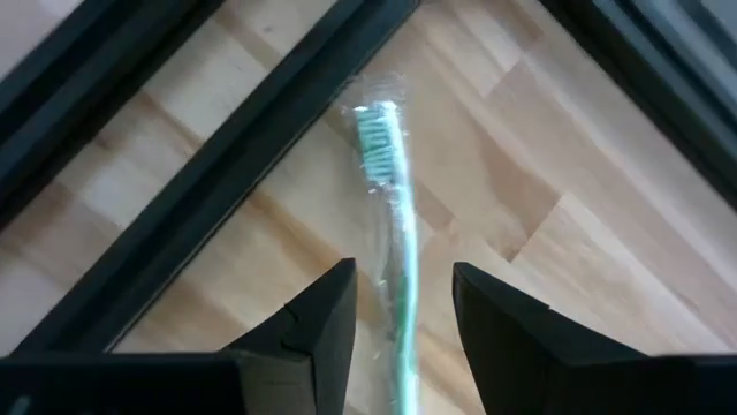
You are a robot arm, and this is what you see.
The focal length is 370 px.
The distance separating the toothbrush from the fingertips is 6cm.
